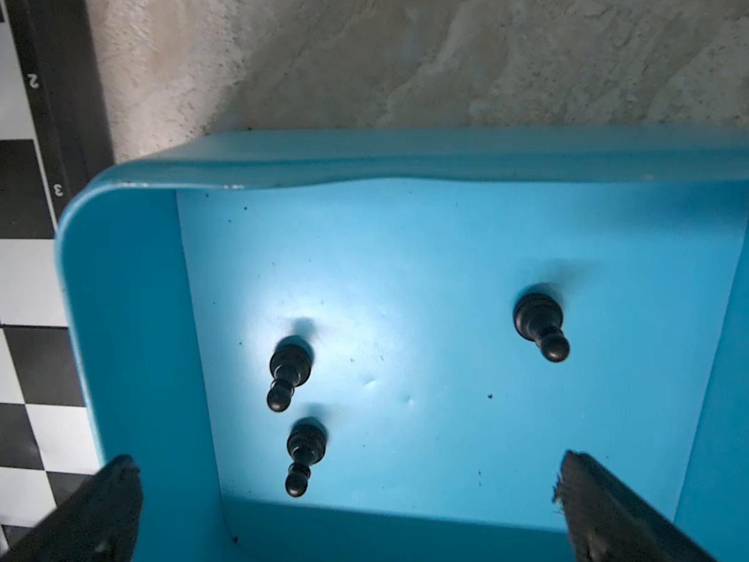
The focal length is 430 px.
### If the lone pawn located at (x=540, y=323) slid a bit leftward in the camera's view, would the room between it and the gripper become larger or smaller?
smaller

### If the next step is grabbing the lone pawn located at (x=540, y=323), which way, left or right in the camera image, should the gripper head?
right

